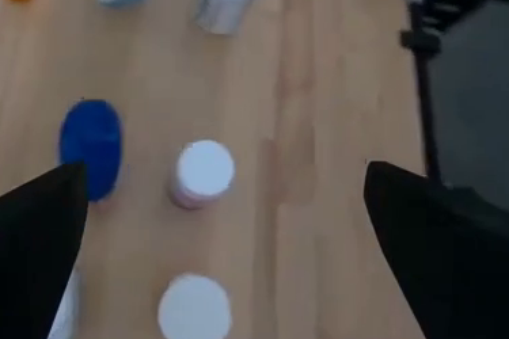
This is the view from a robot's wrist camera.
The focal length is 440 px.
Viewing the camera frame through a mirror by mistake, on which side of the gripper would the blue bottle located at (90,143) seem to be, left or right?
right
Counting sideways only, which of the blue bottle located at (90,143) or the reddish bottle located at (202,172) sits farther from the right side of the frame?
the blue bottle
